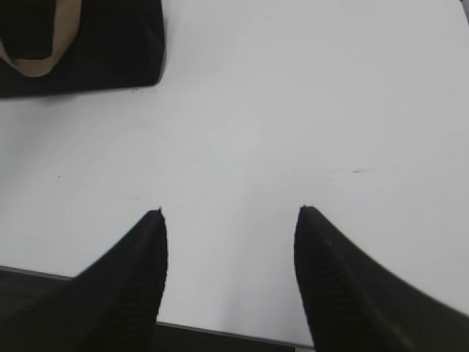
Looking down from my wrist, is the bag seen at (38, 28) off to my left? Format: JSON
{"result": true}
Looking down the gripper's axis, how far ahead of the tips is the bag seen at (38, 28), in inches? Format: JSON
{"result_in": 13}
